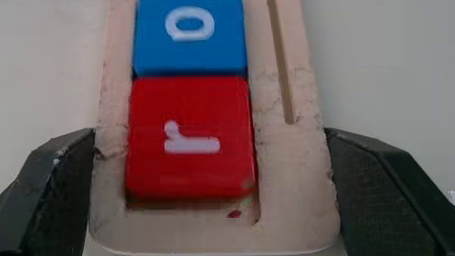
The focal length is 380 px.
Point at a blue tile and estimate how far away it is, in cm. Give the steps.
Pixel: (190, 26)
Edge pixels: (135, 30), (244, 30)
Apparent size = 244 − 135 = 109 px
Physical size ≈ 3.0 cm
Distance = focal length × physical size ÷ apparent size = 380 × 3.0 ÷ 109 = 10.5 cm
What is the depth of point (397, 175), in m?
0.071
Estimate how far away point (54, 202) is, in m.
0.069
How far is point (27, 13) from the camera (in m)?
0.123
